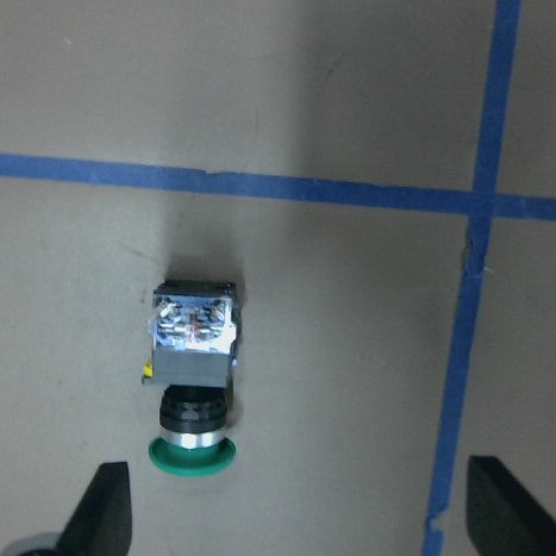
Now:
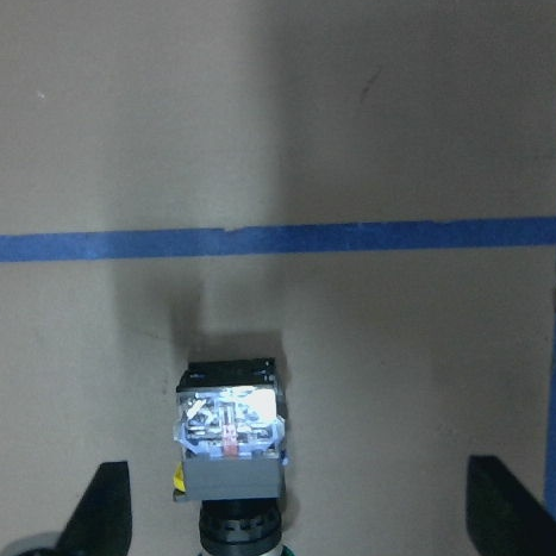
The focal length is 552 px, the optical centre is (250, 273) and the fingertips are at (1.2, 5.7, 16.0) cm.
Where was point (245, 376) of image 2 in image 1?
[210, 290]
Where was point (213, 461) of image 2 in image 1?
[177, 352]
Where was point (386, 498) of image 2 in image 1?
[313, 407]
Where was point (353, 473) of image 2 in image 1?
[288, 384]
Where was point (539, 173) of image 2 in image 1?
[460, 155]
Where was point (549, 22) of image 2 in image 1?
[479, 34]
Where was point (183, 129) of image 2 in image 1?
[183, 84]
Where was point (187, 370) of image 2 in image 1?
[163, 283]
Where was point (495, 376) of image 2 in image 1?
[410, 316]
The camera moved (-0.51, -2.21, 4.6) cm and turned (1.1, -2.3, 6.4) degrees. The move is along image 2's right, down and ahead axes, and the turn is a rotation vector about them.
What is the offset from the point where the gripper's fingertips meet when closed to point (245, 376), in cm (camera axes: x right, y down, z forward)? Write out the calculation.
In image 1: (210, 290)
Lens distortion: small
With the camera's turn undone = (210, 290) rotated by (-1.1, 2.3, -6.4) degrees = (235, 304)
Disparity in y = 304 - 376 = -72 px
Pixels from centre = 304 - 273 = 31 px
Depth = (focal length * move down - pixels from centre * move ahead) / disparity = (552 * (-2.21) - 31 * 4.6) / (-72) = (-1219.92 - 142.6) / (-72) = -1362.52 / (-72) = 18.9 cm
Right of the camera = (x - centre x) * depth / focal length = (245 - 250) * 18.9 / 552 = -0.2 cm
Down from the camera = (y - centre y) * depth / focal length = (376 - 273) * 18.9 / 552 = 3.5 cm
Offset = (right, down, depth) - fingertips = (-0.2, 3.5, 18.9) - (1.2, 5.7, 16.0) = (-1.4, -2.2, 2.9) cm
Between the fingers? no
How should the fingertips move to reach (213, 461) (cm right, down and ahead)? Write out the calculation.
In image 1: (177, 352)
Lens distortion: small
With the camera's turn undone = (177, 352) rotated by (-1.1, 2.3, -6.4) degrees = (209, 369)
Disparity in y = 369 - 461 = -92 px
Pixels from centre = 369 - 273 = 96 px
Depth = (focal length * move down - pixels from centre * move ahead) / disparity = (552 * (-2.21) - 96 * 4.6) / (-92) = (-1219.92 - 441.6) / (-92) = -1661.52 / (-92) = 18.1 cm
Right of the camera = (x - centre x) * depth / focal length = (213 - 250) * 18.1 / 552 = -1.2 cm
Down from the camera = (y - centre y) * depth / focal length = (461 - 273) * 18.1 / 552 = 6.2 cm
Offset = (right, down, depth) - fingertips = (-1.2, 6.2, 18.1) - (1.2, 5.7, 16.0) = (-2.4, 0.5, 2.1) cm
Between the fingers? no
